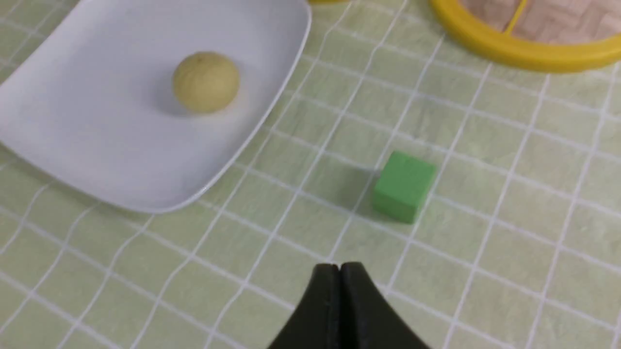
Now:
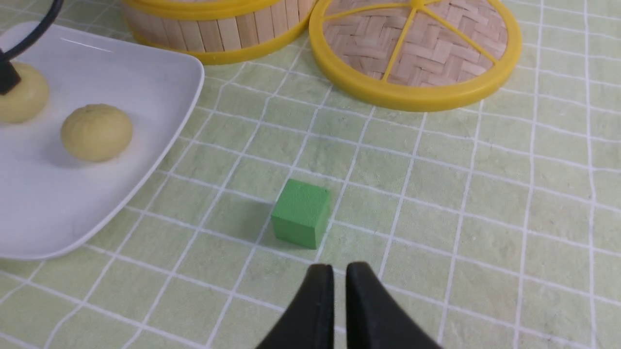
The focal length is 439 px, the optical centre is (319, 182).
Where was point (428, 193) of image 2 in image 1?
[540, 173]
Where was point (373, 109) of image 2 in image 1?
[489, 67]
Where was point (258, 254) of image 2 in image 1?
[354, 224]
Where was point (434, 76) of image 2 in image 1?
[567, 32]
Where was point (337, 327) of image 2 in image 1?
[429, 306]
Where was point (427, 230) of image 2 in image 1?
[534, 216]
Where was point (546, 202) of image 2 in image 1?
out of view
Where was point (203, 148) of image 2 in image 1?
[304, 103]
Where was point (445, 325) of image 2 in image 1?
[539, 318]
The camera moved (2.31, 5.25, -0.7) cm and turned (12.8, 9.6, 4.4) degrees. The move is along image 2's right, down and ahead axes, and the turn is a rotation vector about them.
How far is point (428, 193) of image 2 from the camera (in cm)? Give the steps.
Match in image 1: (540, 173)
Lens distortion: small
Without the rotation = (540, 173) rotated by (-12.8, -9.6, -4.4) degrees = (459, 256)
Disparity in y = 256 - 193 = 63 px
Pixels from centre = 256 - 182 = 74 px
Depth = (focal length * move down - pixels from centre * move ahead) / disparity = (439 * 5.25 - 74 * (-0.7)) / 63 = (2304.75 - (-51.8)) / 63 = 2356.55 / 63 = 37.4 cm
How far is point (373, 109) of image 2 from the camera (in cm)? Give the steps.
Match in image 1: (489, 67)
Lens distortion: small
Without the rotation = (489, 67) rotated by (-12.8, -9.6, -4.4) degrees = (400, 162)
Disparity in y = 162 - 109 = 53 px
Pixels from centre = 162 - 182 = -20 px
Depth = (focal length * move down - pixels from centre * move ahead) / disparity = (439 * 5.25 - (-20) * (-0.7)) / 53 = (2304.75 - 14) / 53 = 2290.75 / 53 = 43.2 cm
